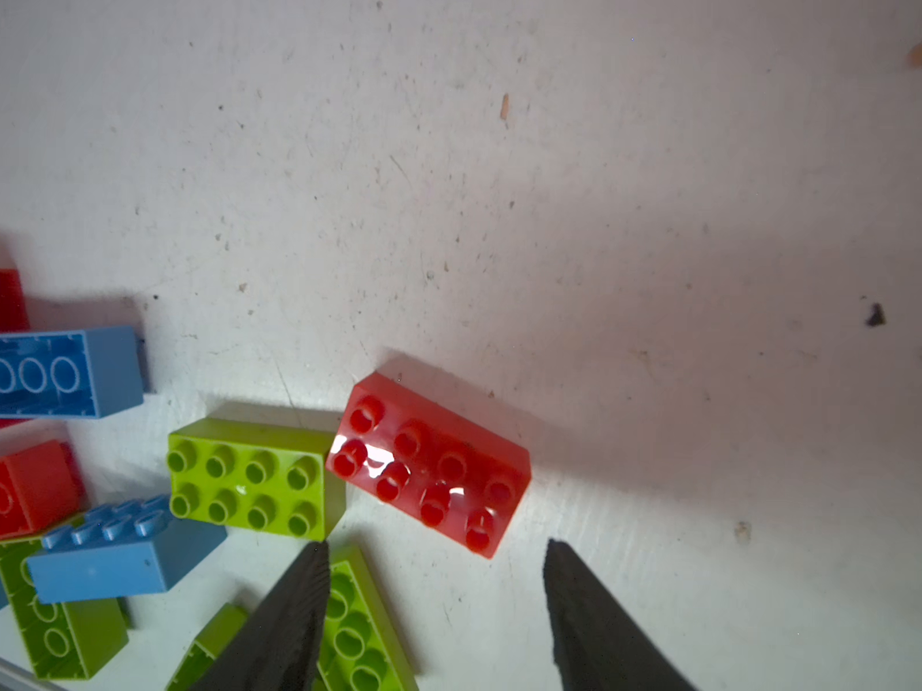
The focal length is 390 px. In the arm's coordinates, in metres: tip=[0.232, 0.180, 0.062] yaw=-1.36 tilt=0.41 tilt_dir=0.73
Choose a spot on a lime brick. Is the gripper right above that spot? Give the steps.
Lime brick: pixel (253, 475)
Where the gripper would land: (448, 497)
Offset right in the picture ≈ -0.069 m
Offset up in the picture ≈ 0.001 m
Picture right, in the arm's axes = (cos(yaw), sin(yaw)) = (cos(-1.36), sin(-1.36)) = (0.209, -0.978)
Picture up, in the arm's axes = (-sin(yaw), cos(yaw)) = (0.978, 0.209)
Move = offset right × picture right + offset up × picture up = -0.069 × (0.209, -0.978) + 0.001 × (0.978, 0.209) = (-0.013, 0.068) m
Goal = tip + move = (0.232, 0.180) + (-0.013, 0.068) = (0.219, 0.248) m
Distance to move = √((-0.013)² + 0.068²) = 0.069 m
Lined up (within 0.02 m)? 0.069 ≥ 0.02, so no
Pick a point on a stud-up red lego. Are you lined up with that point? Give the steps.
Stud-up red lego: pixel (430, 464)
Where the gripper would land: (448, 497)
Offset right in the picture ≈ -0.005 m
Offset up in the picture ≈ 0.009 m
Picture right, in the arm's axes = (cos(yaw), sin(yaw)) = (cos(-1.36), sin(-1.36)) = (0.209, -0.978)
Picture up, in the arm's axes = (-sin(yaw), cos(yaw)) = (0.978, 0.209)
Move = offset right × picture right + offset up × picture up = -0.005 × (0.209, -0.978) + 0.009 × (0.978, 0.209) = (0.008, 0.007) m
Goal = tip + move = (0.232, 0.180) + (0.008, 0.007) = (0.240, 0.187) m
Distance to move = √(0.008² + 0.007²) = 0.011 m
Lined up (within 0.02 m)? 0.011 < 0.02, so yes
